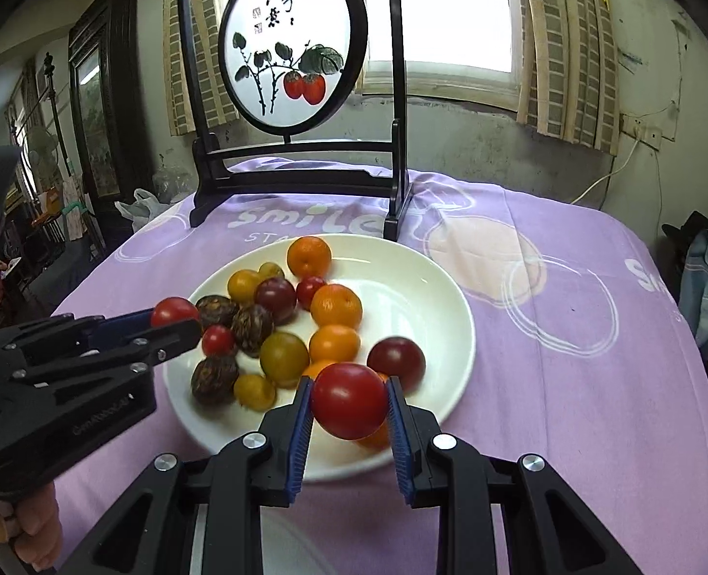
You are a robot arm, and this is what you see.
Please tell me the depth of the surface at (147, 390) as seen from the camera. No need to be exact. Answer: Its depth is about 81 millimetres.
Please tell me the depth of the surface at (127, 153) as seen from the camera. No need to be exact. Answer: Its depth is about 1059 millimetres.
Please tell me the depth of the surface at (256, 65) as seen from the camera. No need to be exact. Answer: Its depth is about 347 millimetres.
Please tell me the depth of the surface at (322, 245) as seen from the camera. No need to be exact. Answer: Its depth is about 294 millimetres.
